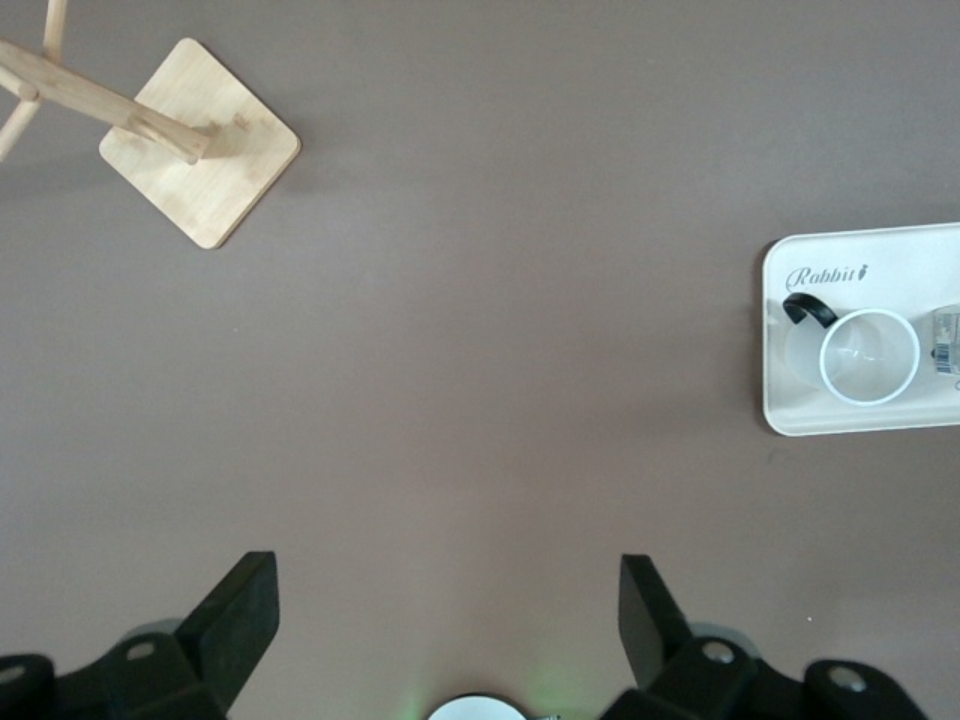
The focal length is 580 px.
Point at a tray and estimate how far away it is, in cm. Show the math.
Location: (902, 270)
Opposite edges: (859, 232), (864, 431)
Span in pixels = √((864 - 859)² + (431 - 232)²) = 199 px
Actual span ≈ 22.2 cm
Depth = focal length × actual span / span in pixels = 580 × 22.2 / 199 = 64.7 cm
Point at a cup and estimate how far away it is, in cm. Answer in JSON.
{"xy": [861, 356], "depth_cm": 63.4}
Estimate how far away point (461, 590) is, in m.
0.70
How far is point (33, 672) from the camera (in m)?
0.10
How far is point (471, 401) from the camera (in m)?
0.66
